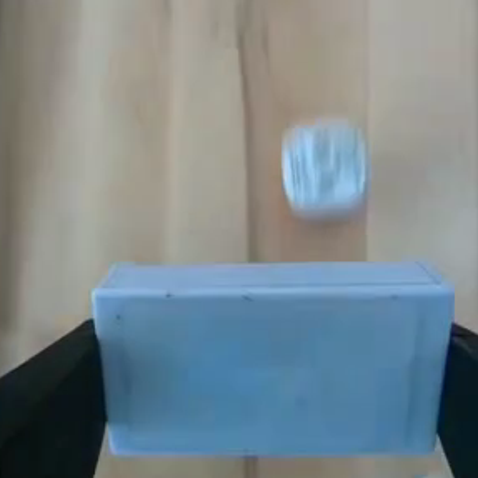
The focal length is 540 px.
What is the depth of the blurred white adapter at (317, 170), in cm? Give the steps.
Real span ≈ 3.2 cm
Opposite edges: (282, 170), (368, 170)
Span in pixels = 368 - 282 = 86 px
Depth = focal length * real span / span in pixels = 540 * 3.2 / 86 = 20.1 cm
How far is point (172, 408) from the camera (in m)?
0.097
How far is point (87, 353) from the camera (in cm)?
8.7
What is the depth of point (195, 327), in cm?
9.2
